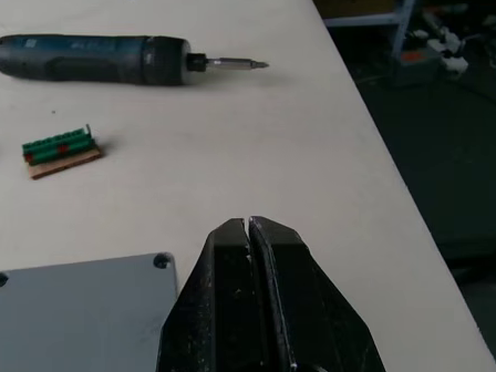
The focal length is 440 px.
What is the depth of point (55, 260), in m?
0.254
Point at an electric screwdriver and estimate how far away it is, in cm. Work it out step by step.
Location: (153, 60)
Opposite edges: (128, 82), (130, 37)
Apparent size = sqrt((130 - 128)^2 + (82 - 37)^2) = 45 px
Real size: about 3.6 cm
Depth = focal length * real size / apparent size = 440 * 3.6 / 45 = 35.2 cm
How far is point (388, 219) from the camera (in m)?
0.264
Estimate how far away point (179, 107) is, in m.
0.345
